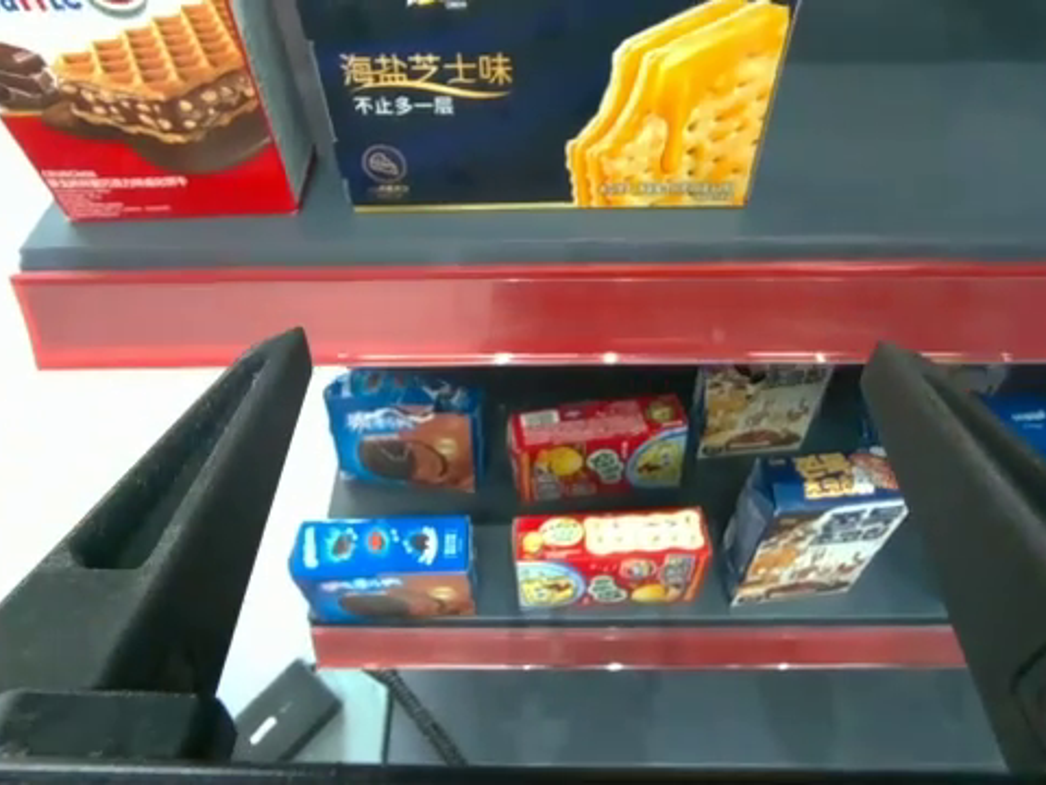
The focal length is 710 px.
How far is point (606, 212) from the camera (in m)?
0.277
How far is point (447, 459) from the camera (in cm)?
63.2
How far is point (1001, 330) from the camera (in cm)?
27.5
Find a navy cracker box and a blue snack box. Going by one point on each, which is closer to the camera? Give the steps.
Navy cracker box: at (513, 101), depth ≈ 24.5 cm
Blue snack box: at (382, 568), depth ≈ 52.0 cm
Comparison: 24.5 < 52.0
Closer: navy cracker box
